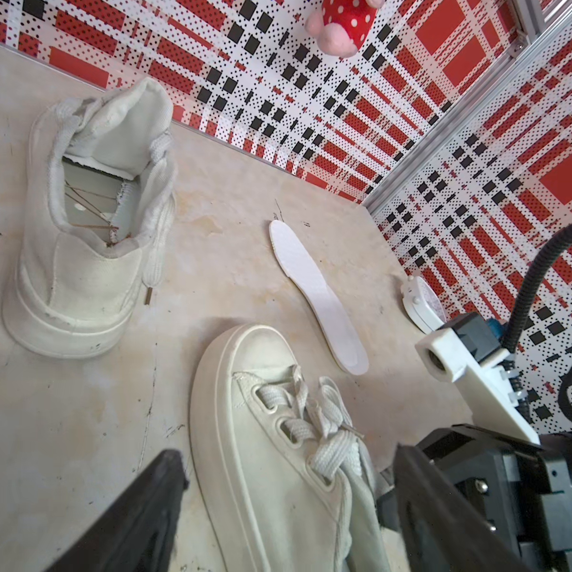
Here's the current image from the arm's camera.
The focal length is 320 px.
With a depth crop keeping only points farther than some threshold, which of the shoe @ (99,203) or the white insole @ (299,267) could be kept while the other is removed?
The white insole.

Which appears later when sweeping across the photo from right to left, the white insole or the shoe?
The shoe.

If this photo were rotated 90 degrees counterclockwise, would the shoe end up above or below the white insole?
Below.

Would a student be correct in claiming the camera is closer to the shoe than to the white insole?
Yes.

